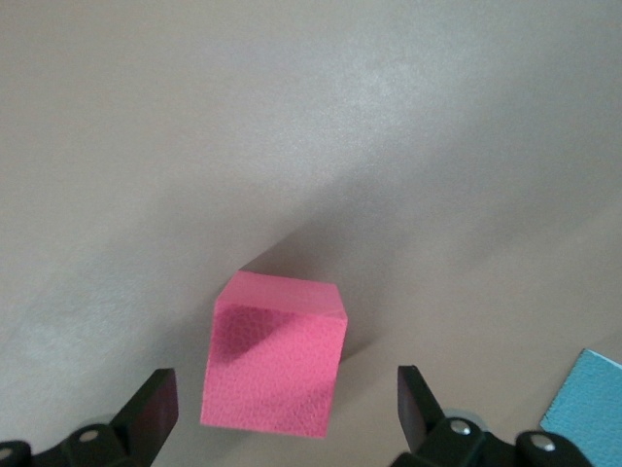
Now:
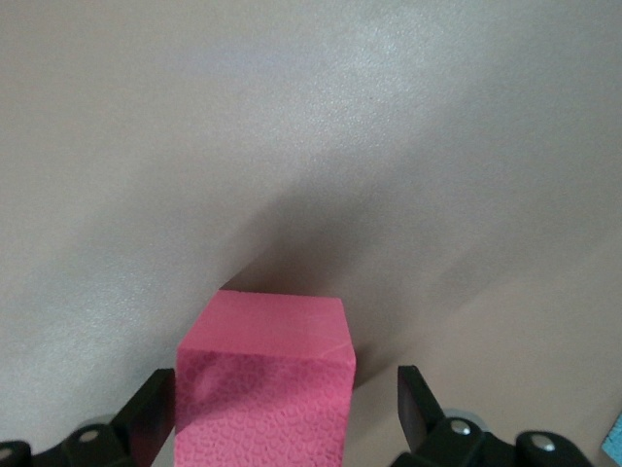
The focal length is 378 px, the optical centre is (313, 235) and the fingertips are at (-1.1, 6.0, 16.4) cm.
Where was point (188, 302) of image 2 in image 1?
[209, 283]
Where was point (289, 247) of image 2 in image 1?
[297, 240]
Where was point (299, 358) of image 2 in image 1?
[305, 315]
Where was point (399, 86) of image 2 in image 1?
[392, 121]
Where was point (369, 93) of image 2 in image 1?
[368, 125]
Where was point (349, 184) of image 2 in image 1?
[348, 193]
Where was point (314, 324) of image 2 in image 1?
[315, 297]
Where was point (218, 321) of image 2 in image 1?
[242, 288]
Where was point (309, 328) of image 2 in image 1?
[312, 299]
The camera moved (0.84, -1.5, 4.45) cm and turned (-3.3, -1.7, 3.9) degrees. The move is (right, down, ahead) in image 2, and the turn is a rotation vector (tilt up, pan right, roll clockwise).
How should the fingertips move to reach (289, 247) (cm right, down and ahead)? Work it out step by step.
Same point in image 1: (297, 240)
Lens distortion: small
Corrected for the turn = (297, 240) rotated by (3.3, 1.7, -3.9) degrees = (308, 219)
Parallax in y = 219 - 247 = -28 px
Pixels from centre = 219 - 235 = -16 px
Depth = (focal length * move down - pixels from centre * move ahead) / parallax = (378 * (-1.5) - (-16) * 4.45) / (-28) = (-567 - (-71.2)) / (-28) = -495.8 / (-28) = 17.7 cm
Right of the camera = (x - centre x) * depth / focal length = (289 - 313) * 17.7 / 378 = -1.1 cm
Down from the camera = (y - centre y) * depth / focal length = (247 - 235) * 17.7 / 378 = 0.6 cm
From the fingertips = (right, down, depth) - fingertips = (-1.1, 0.6, 17.7) - (-1.1, 6.0, 16.4) = (0.0, -5.4, 1.3) cm
If I closed now, would that point be between the fingertips? no
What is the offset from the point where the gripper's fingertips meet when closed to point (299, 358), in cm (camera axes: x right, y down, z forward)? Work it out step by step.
Same point in image 1: (305, 315)
Lens distortion: small
Corrected for the turn = (305, 315) rotated by (3.3, 1.7, -3.9) degrees = (321, 292)
Parallax in y = 292 - 358 = -66 px
Pixels from centre = 292 - 235 = 57 px
Depth = (focal length * move down - pixels from centre * move ahead) / parallax = (378 * (-1.5) - 57 * 4.45) / (-66) = (-567 - 253.65) / (-66) = -820.65 / (-66) = 12.4 cm
Right of the camera = (x - centre x) * depth / focal length = (299 - 313) * 12.4 / 378 = -0.5 cm
Down from the camera = (y - centre y) * depth / focal length = (358 - 235) * 12.4 / 378 = 4.0 cm
From the fingertips = (right, down, depth) - fingertips = (-0.5, 4.0, 12.4) - (-1.1, 6.0, 16.4) = (0.6, -2.0, -4.0) cm
If I closed now, would that point be between the fingertips? no
